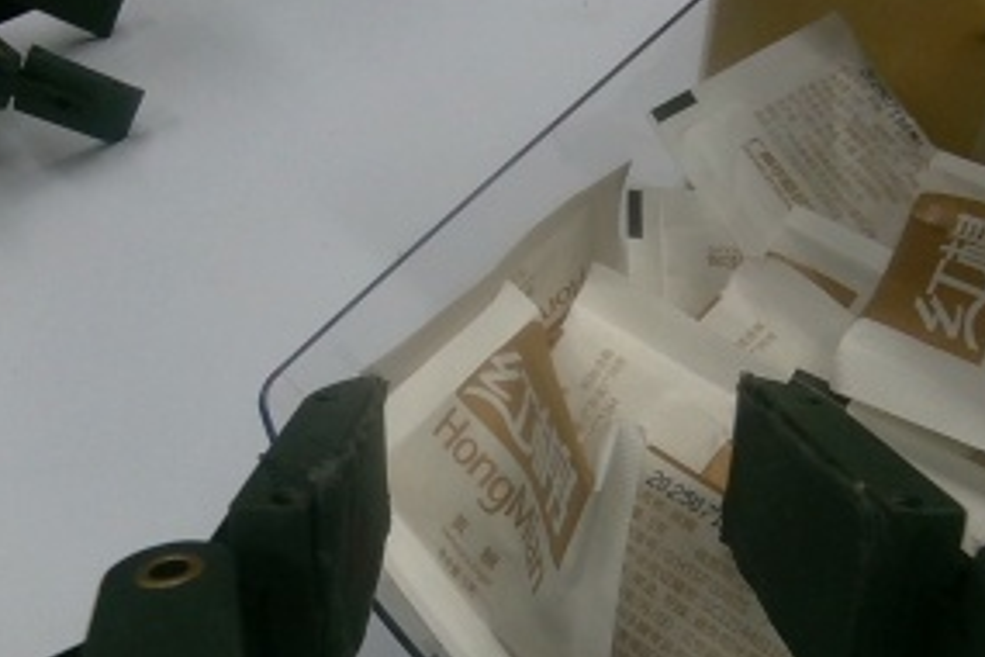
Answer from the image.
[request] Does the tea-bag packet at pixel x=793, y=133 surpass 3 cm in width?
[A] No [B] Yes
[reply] [B] Yes
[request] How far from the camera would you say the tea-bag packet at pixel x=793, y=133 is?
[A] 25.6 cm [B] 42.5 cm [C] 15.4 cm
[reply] [C] 15.4 cm
